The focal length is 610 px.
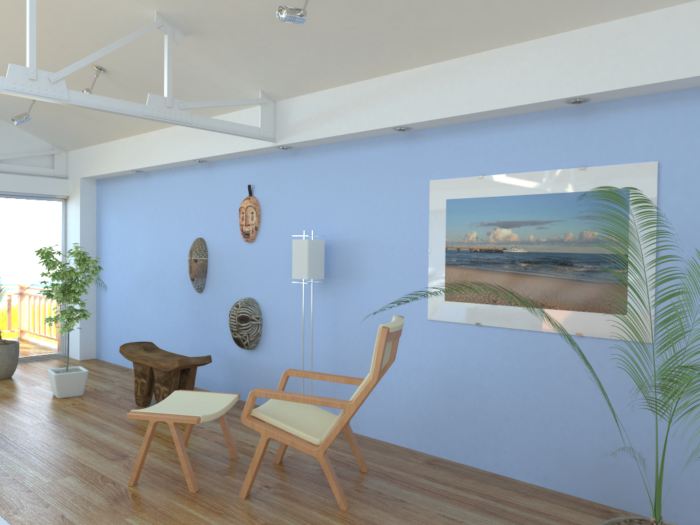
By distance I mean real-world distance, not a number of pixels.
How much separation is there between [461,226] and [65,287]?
12.5 feet

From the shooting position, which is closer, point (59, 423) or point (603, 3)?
point (603, 3)

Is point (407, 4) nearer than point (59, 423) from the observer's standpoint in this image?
Yes

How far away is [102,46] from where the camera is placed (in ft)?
15.5

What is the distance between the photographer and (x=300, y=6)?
361cm

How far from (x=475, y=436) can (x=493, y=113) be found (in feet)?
6.60

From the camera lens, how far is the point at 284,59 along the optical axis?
4.22m

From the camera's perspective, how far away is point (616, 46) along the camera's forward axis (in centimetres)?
306

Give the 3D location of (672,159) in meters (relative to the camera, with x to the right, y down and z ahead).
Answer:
(1.63, -0.52, 3.07)

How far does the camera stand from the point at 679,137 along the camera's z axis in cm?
305

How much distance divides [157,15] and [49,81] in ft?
2.98

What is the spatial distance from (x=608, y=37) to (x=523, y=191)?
935mm

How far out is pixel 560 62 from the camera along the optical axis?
3.26m

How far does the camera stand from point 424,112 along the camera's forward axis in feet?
12.7

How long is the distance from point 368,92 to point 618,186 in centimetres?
179

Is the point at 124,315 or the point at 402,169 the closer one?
the point at 402,169

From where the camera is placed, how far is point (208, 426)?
467 cm

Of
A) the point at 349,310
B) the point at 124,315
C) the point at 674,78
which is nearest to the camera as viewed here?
the point at 674,78

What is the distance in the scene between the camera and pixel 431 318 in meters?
4.07

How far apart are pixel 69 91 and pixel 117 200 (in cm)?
357

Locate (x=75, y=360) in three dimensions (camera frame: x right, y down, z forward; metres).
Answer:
(-3.32, 1.18, 7.32)

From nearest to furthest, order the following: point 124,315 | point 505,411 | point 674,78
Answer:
point 674,78 → point 505,411 → point 124,315

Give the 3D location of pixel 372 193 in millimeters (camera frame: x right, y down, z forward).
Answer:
(167, -506, 4417)
